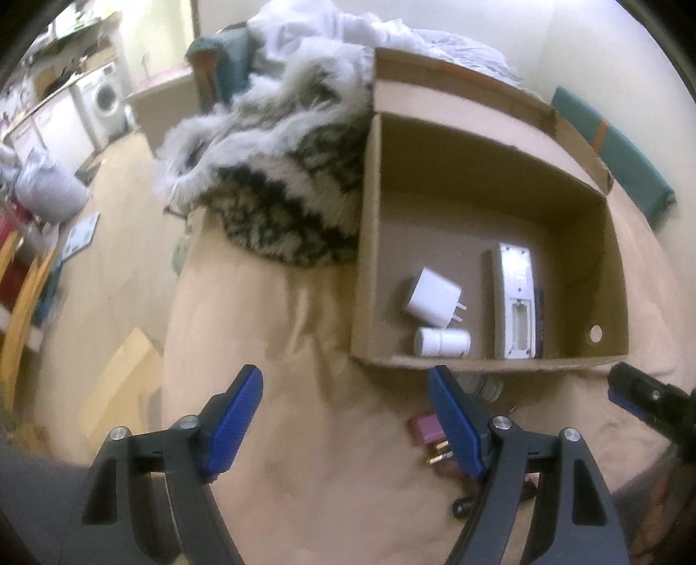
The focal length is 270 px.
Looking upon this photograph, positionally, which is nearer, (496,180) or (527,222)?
(496,180)

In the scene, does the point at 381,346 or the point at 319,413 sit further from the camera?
the point at 381,346

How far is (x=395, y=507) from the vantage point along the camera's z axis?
16.1 centimetres

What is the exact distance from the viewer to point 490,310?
0.25 metres

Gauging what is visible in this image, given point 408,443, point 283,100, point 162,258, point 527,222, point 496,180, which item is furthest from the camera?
point 162,258

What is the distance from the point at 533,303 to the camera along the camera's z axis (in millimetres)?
234

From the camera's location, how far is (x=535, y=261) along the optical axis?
266 mm

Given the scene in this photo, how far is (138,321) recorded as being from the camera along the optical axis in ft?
2.28

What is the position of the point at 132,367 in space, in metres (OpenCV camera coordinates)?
(-0.537, 0.181, 0.503)

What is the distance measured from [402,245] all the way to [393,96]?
0.15 m

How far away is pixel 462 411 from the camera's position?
0.08m

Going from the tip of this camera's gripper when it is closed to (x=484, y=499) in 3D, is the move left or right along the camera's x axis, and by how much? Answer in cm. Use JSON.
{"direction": "right", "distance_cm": 3.4}

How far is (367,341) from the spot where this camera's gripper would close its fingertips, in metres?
0.02

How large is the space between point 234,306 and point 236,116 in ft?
0.83

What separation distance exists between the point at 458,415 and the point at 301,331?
0.17 meters

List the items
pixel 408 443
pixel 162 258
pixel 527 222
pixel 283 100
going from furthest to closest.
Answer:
pixel 162 258 > pixel 527 222 > pixel 283 100 > pixel 408 443

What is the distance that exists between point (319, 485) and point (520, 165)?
32.8 cm

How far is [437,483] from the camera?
0.17 meters

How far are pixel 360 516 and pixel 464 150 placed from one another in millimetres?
316

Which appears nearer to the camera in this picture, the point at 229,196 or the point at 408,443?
the point at 408,443

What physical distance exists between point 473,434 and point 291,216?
23.5 cm

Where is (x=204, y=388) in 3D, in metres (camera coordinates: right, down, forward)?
(-0.122, 0.081, 0.201)

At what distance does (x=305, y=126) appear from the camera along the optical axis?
22.7cm

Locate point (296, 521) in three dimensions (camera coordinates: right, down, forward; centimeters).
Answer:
(-3.7, 17.5, 15.1)

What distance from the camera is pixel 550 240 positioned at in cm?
27.4

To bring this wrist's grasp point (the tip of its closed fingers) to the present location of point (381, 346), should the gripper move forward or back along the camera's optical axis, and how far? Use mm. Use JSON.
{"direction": "forward", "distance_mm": 104}

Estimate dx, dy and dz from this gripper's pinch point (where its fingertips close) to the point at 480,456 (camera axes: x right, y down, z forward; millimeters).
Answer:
(40, 12, -70)
